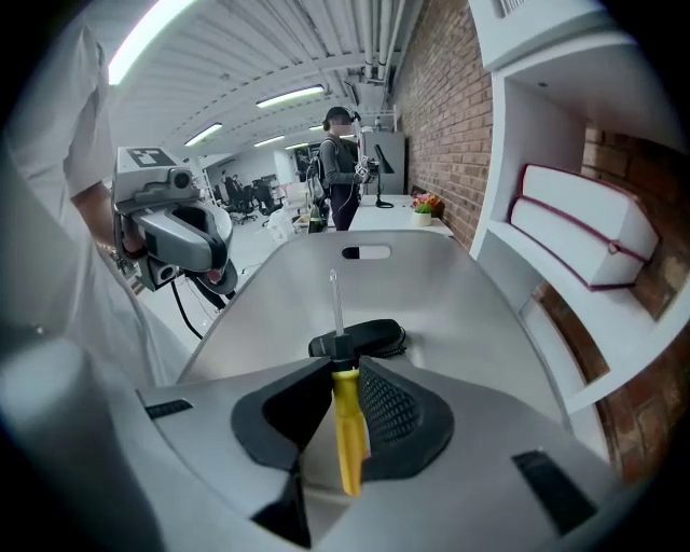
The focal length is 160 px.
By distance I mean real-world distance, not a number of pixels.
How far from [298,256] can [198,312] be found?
2217 millimetres

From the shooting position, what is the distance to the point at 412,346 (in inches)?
12.43

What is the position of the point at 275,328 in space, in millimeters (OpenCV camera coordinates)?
(-99, 70, 211)

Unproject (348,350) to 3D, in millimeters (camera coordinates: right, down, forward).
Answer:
(2, 50, 106)

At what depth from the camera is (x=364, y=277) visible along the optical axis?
29.5cm

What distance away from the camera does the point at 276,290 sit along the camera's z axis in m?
0.218

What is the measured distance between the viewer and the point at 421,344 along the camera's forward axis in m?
0.310

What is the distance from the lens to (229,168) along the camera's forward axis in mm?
3647

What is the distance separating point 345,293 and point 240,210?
525.2 centimetres

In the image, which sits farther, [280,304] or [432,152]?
[432,152]

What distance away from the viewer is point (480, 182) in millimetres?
555

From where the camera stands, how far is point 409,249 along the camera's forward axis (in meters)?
0.251

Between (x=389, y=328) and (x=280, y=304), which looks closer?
(x=280, y=304)

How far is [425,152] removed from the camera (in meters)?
1.164

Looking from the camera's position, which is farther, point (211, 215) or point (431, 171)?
point (431, 171)

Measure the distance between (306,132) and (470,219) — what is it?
4481 millimetres

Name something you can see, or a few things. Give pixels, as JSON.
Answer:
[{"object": "yellow-handled screwdriver", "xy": [347, 430]}]

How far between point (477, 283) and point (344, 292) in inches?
8.86
